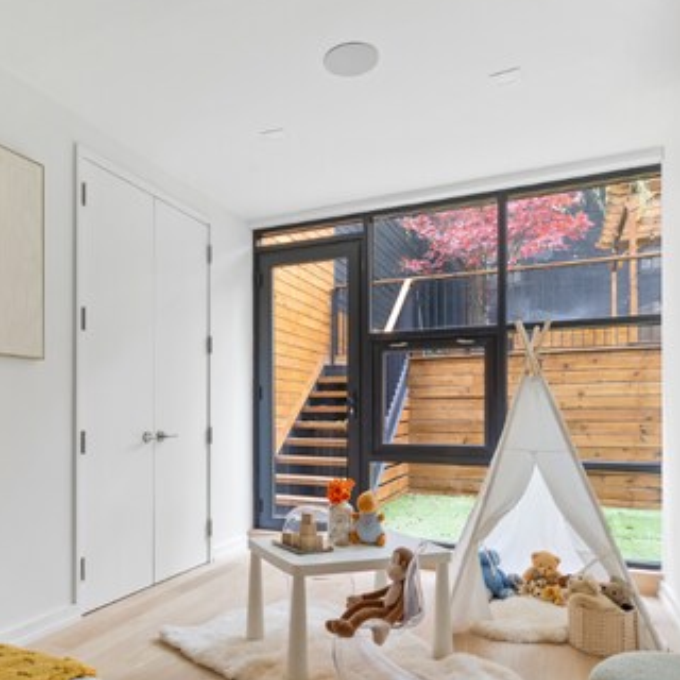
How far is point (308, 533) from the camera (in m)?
2.520
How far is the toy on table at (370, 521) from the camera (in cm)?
261.9
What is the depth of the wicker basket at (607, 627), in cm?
260.9
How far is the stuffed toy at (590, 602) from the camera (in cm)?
267.0
